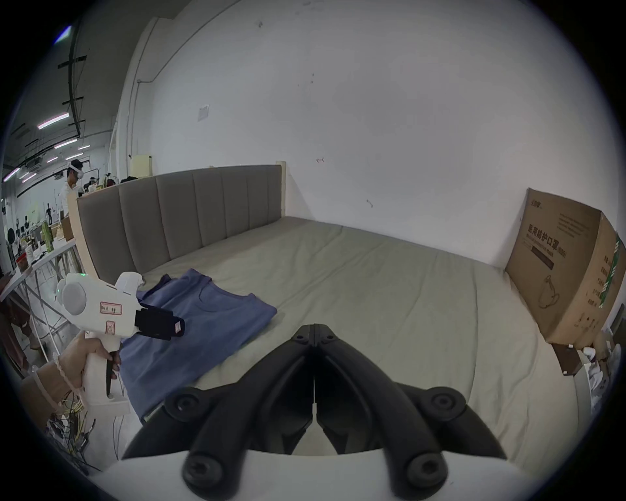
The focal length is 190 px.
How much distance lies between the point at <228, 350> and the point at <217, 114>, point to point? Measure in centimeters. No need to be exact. approx. 189 centimeters
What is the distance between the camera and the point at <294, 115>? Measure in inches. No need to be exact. approx. 39 inches
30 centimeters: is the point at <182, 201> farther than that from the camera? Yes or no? yes
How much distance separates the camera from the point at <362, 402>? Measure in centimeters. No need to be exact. approx. 5 centimeters
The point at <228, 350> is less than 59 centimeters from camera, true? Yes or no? yes
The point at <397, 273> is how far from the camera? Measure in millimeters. approx. 633 millimeters
